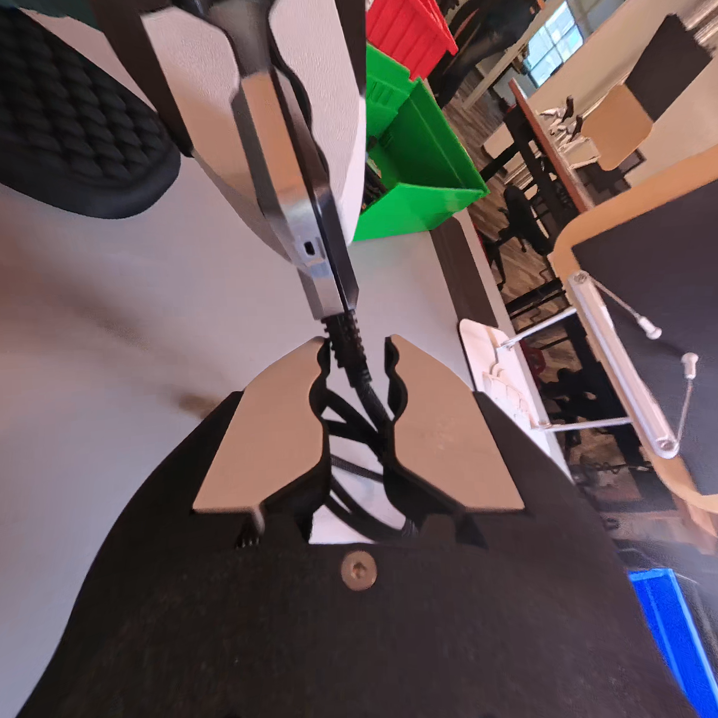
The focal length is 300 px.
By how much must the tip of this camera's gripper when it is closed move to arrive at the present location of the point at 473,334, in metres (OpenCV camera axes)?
(0.180, -0.030, 0.329)

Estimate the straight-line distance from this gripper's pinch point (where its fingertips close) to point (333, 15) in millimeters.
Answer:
124

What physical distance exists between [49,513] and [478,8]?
13.028ft

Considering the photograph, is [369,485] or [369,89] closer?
[369,485]

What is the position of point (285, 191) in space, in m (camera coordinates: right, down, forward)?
(-0.019, -0.044, 0.078)

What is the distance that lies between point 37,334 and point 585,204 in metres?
1.95

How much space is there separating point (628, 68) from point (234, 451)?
605.1 cm

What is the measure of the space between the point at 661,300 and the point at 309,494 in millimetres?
420

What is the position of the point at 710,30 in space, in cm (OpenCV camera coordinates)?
(363.9, -339.9, 311.7)

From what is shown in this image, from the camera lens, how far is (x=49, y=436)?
5.94 inches

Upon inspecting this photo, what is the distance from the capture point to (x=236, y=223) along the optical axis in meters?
0.27

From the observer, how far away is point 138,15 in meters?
0.10

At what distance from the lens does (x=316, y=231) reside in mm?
87

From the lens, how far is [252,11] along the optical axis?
0.12 metres

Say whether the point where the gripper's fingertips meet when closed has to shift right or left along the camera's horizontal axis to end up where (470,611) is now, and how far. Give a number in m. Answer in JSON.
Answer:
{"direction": "right", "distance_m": 0.017}

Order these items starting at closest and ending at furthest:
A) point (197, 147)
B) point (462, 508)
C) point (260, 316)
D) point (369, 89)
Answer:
point (462, 508) < point (197, 147) < point (260, 316) < point (369, 89)

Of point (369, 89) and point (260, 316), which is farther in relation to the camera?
point (369, 89)

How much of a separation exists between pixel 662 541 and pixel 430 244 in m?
1.94

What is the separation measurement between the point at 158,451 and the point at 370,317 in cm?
23.3

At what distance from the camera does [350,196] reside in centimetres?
13.1

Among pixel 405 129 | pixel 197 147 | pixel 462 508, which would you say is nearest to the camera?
pixel 462 508

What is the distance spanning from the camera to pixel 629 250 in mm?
333

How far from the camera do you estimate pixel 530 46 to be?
4.38 m

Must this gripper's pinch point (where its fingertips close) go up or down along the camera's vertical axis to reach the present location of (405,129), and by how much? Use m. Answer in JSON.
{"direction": "up", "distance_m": 0.372}

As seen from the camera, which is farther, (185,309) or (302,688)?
(185,309)

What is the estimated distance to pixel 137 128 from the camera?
22.5 centimetres

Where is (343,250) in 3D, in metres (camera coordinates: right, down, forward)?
(-0.005, -0.036, 0.101)
